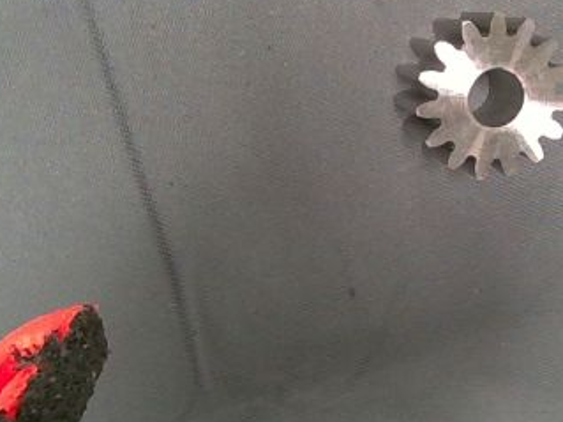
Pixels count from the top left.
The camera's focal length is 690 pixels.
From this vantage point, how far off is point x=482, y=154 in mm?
164
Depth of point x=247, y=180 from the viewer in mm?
183
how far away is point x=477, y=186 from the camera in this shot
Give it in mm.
188
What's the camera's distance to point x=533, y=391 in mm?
207
